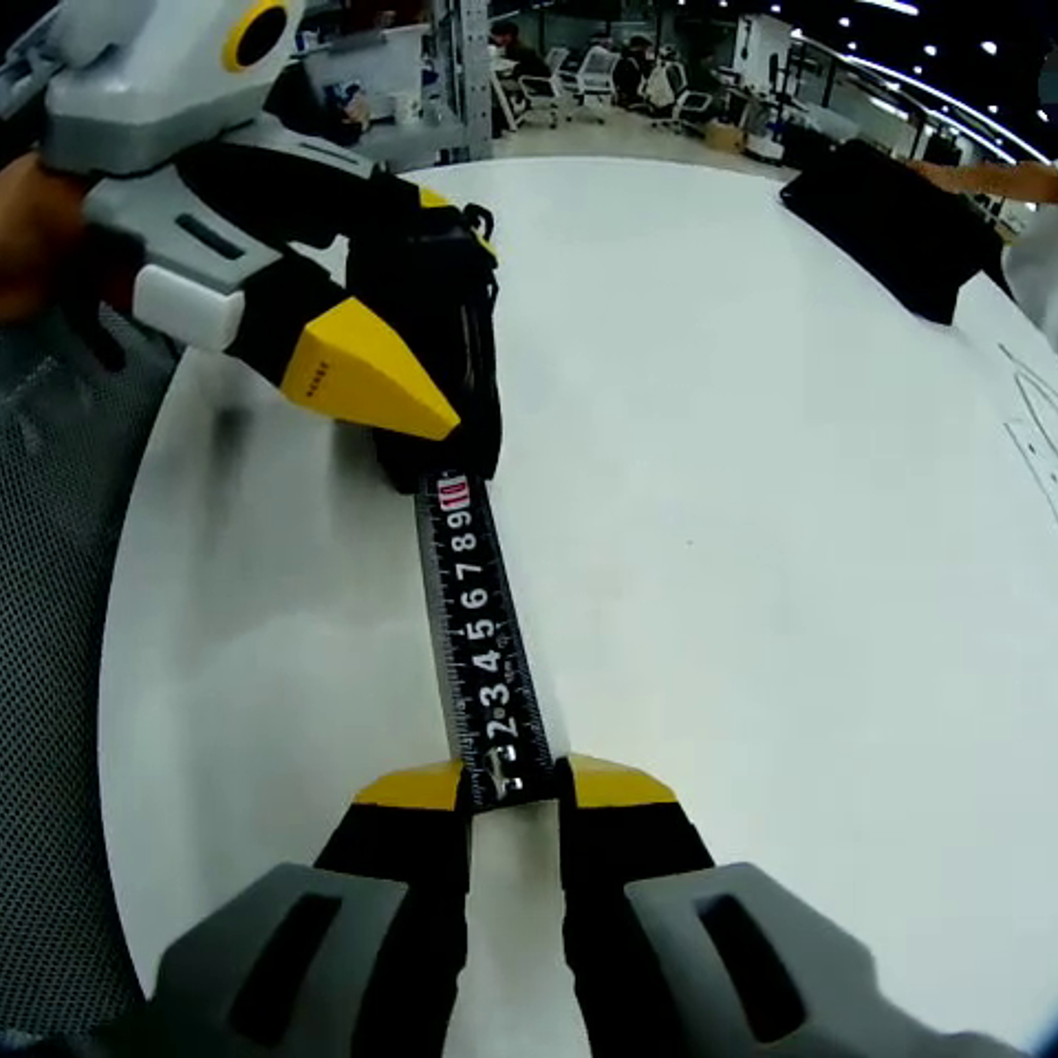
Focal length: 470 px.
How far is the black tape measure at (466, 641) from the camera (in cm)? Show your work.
Real size ≈ 2.5 cm
Edges: (435, 649), (519, 629)
Size in the image = √((519 − 435)² + (649 − 629)²) = 86 px
Distance from the camera = focal length × real size / size in the image = 470 × 2.5 / 86 = 13.7 cm
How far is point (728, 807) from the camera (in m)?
0.113
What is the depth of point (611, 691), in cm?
13.4
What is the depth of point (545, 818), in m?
0.116
